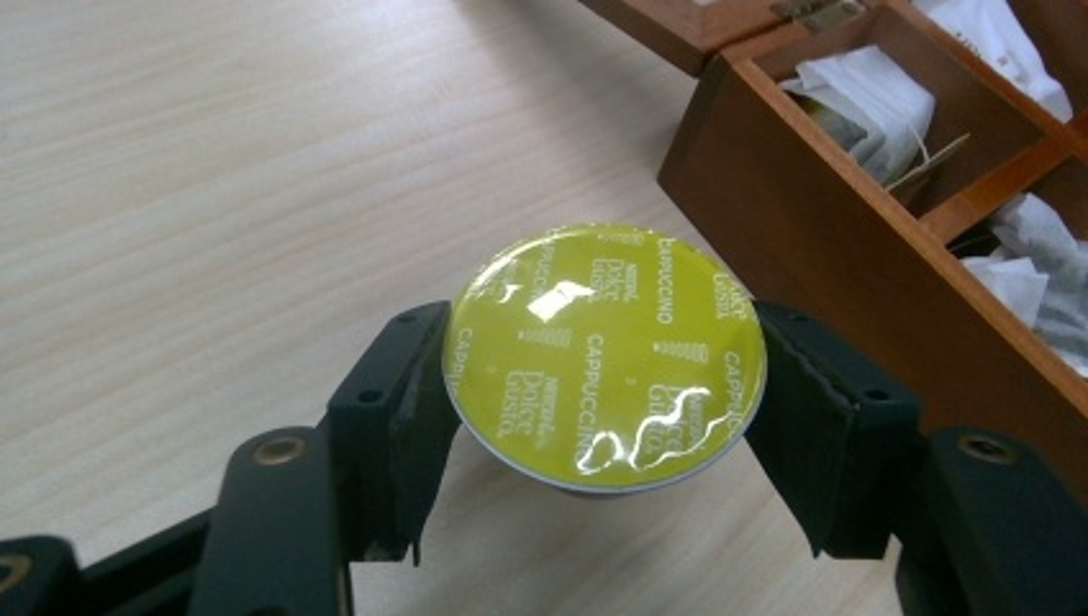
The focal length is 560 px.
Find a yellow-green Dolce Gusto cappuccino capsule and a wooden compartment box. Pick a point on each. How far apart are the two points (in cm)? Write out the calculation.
Yellow-green Dolce Gusto cappuccino capsule: at (606, 355), depth ≈ 8.7 cm
Wooden compartment box: at (837, 250), depth ≈ 13.4 cm
Offset in the image plane ≈ 6.5 cm
Depth offset = 13.4 − 8.7 = 4.7 cm
Total distance = √(offset in the image plane² + depth offset²) = √(6.5² + 4.7²) = 8.0 cm
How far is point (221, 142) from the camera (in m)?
0.17
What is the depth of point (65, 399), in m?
0.13
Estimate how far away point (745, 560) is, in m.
0.13
